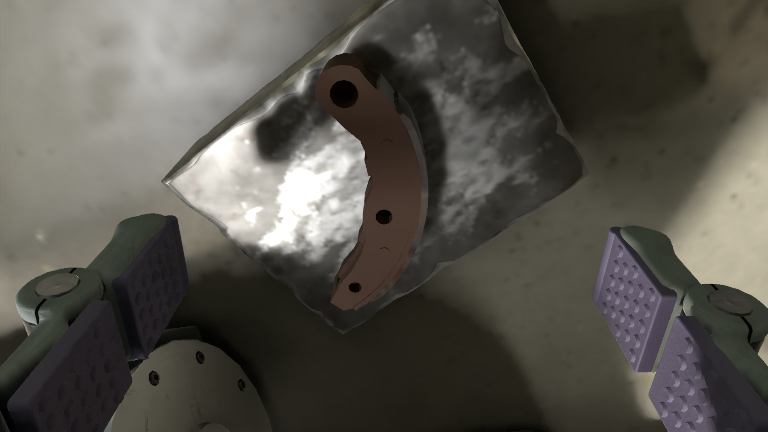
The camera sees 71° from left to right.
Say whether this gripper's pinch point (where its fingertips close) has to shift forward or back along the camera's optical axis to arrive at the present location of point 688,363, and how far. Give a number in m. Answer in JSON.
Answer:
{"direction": "back", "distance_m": 0.040}

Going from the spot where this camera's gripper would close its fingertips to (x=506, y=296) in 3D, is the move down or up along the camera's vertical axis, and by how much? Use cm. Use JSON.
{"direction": "down", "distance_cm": 2.7}

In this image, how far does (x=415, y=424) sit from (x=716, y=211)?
0.183m

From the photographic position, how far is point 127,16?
0.196m

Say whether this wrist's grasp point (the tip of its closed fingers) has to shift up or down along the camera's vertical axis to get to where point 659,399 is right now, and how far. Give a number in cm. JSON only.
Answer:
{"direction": "down", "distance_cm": 2.7}

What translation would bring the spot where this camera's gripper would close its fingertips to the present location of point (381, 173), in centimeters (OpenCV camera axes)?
(-0.3, -2.3, 2.4)

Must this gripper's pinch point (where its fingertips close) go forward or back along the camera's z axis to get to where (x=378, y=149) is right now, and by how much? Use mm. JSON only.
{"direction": "forward", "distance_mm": 20}

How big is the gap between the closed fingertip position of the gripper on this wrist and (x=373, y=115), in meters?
0.042

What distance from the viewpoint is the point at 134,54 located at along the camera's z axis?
0.665 ft

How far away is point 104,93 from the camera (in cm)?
21.0

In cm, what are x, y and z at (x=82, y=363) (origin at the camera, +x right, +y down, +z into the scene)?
(-5.3, 2.6, 9.6)

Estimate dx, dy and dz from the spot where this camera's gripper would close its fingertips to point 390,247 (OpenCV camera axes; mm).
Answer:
(0, 0, 37)

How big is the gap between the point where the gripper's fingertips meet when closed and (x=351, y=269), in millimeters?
45

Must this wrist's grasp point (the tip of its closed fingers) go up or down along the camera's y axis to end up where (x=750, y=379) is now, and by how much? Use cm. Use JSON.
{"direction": "down", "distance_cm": 1.7}

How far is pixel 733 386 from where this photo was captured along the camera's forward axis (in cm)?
8.8

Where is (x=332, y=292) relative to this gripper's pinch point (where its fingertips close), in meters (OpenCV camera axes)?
(-0.020, 0.017, 0.052)

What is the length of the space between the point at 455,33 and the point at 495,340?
0.531ft

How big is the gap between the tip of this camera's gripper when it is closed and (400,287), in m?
0.066

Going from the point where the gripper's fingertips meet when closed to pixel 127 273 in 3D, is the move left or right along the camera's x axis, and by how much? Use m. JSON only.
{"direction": "left", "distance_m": 0.055}

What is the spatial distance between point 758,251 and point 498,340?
122 millimetres
